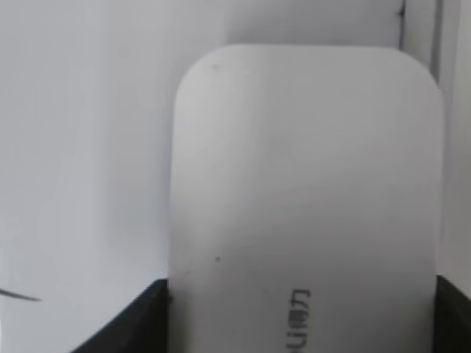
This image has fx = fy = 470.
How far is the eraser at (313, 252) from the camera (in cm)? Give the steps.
Actual size ≈ 5.8 cm
Opposite edges: (170, 250), (434, 255)
Apparent size = sqrt((434 - 170)^2 + (255 - 250)^2) = 264 px
Distance = focal length * actual size / apparent size = 470 * 5.8 / 264 = 10.3 cm
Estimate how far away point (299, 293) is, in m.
0.10
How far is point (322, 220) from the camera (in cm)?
10.2
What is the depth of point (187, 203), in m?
0.10
